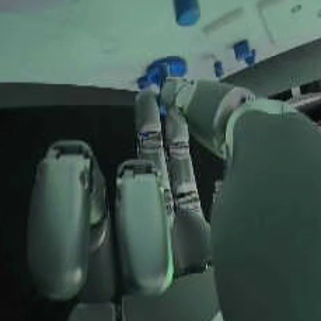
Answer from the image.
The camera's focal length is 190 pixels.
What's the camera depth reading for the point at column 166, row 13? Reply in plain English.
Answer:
Roughly 0.161 metres from the viewpoint.
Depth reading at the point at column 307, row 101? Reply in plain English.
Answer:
1.250 metres or so.
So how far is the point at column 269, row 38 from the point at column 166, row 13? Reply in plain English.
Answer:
Best guess: 0.158 metres.
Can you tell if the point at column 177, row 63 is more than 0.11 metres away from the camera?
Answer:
yes
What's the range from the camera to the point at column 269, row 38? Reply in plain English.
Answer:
Looks like 0.213 metres.
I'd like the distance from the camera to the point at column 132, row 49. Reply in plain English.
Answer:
Its depth is about 0.212 metres.
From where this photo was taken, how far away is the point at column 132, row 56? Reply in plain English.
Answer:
I'd estimate 0.227 metres.
